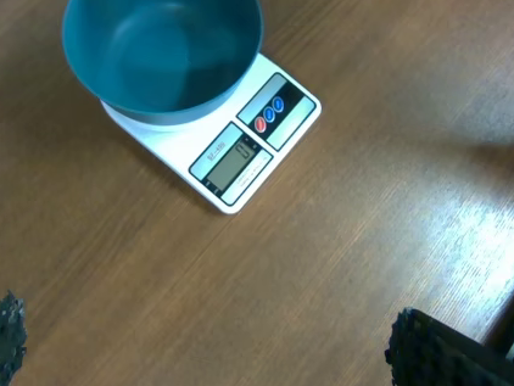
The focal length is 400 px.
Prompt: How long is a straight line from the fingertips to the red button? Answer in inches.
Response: About 12.6 inches.

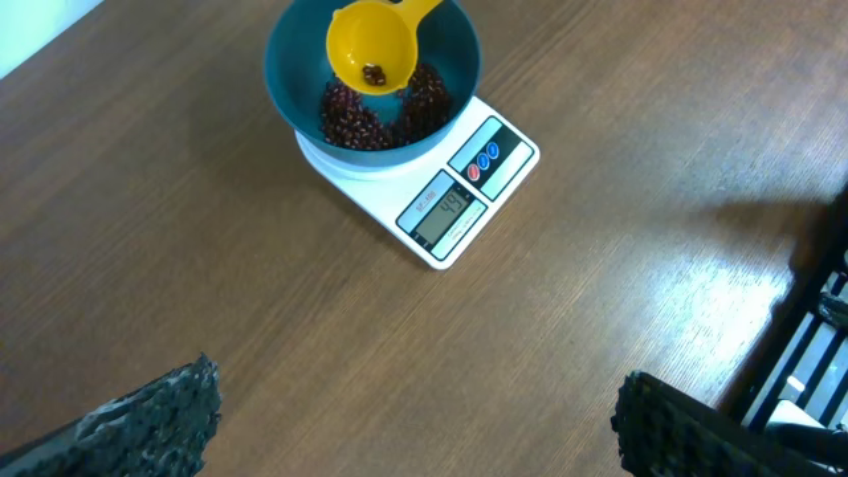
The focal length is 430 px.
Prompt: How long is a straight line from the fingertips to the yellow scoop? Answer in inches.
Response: About 11.4 inches.

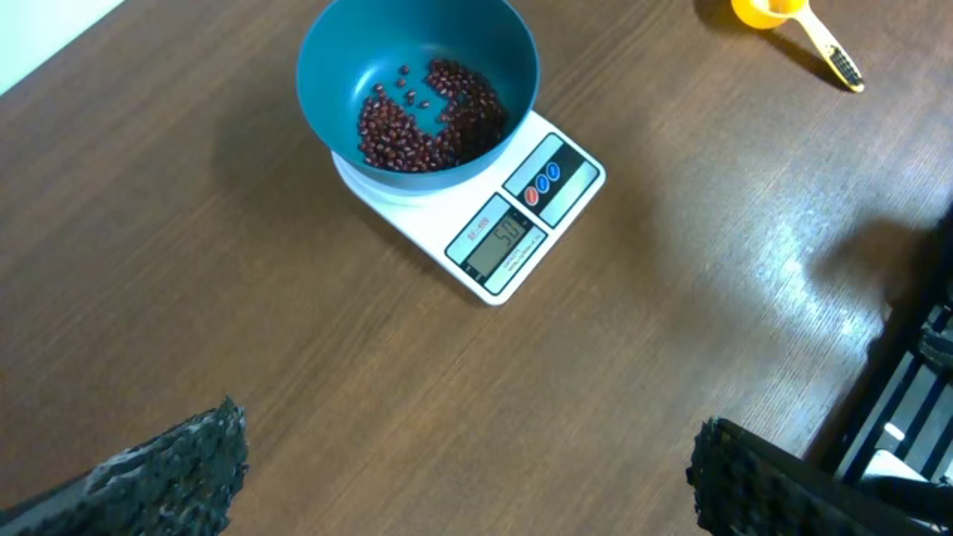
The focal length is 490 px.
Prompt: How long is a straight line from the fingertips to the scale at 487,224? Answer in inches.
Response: About 12.0 inches.

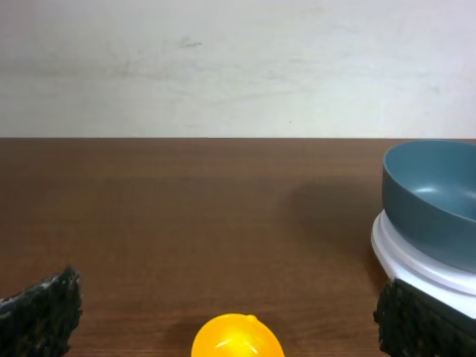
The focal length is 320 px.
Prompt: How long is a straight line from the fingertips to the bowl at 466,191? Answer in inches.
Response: About 14.9 inches.

